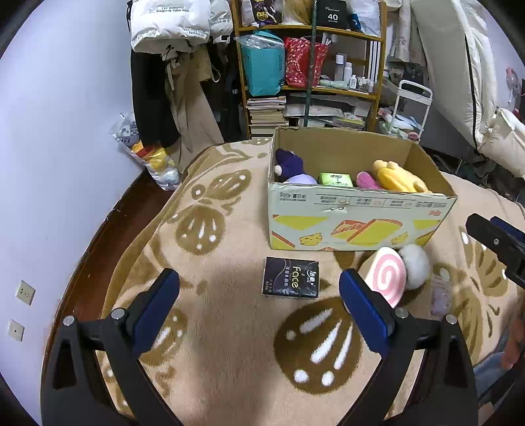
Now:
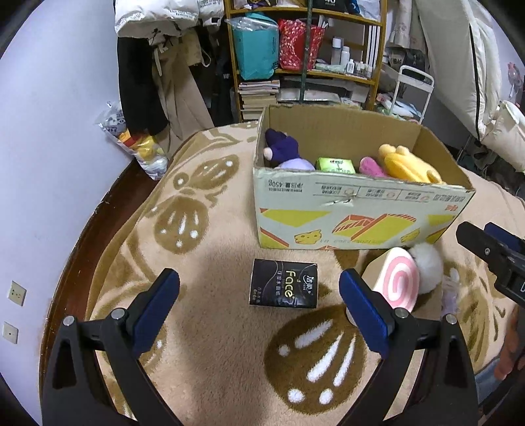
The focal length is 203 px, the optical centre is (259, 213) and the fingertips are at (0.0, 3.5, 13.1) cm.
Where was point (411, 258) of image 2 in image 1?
[399, 256]
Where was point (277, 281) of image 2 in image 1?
[285, 275]
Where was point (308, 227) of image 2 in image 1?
[311, 230]
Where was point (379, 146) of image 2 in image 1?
[373, 162]
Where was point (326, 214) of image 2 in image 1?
[325, 219]
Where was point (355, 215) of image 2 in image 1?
[349, 220]
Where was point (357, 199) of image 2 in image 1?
[349, 206]
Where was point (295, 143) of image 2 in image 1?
[300, 160]
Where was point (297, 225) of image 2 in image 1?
[301, 228]
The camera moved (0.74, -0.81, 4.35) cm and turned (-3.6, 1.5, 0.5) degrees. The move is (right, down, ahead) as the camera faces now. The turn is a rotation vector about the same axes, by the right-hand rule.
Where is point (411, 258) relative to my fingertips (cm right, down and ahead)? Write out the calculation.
In image 1: (399, 256)
Lens distortion: too large to triangulate
Depth ≈ 15.7 cm
Right of the camera ≈ 15.2 cm
Down from the camera ≈ 4.5 cm
Offset = (right, down, depth) - fingertips = (15.2, 4.5, 15.7) - (0.0, 3.5, 13.1) = (15.2, 1.0, 2.6) cm
Between the fingers? no
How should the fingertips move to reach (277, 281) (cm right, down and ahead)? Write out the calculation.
In image 1: (285, 275)
Lens distortion: small
With the camera's turn undone = (285, 275) rotated by (3.6, -1.5, -0.5) degrees = (280, 261)
Disparity in y = 261 - 281 = -20 px
Pixels from centre = 261 - 213 = 48 px
Depth = (focal length * move down - pixels from centre * move ahead) / disparity = (203 * (-0.81) - 48 * 4.35) / (-20) = (-164.43 - 208.8) / (-20) = -373.23 / (-20) = 18.7 cm
Right of the camera ≈ 1.7 cm
Down from the camera ≈ 6.5 cm
Offset = (right, down, depth) - fingertips = (1.7, 6.5, 18.7) - (0.0, 3.5, 13.1) = (1.7, 3.0, 5.6) cm
Between the fingers? no
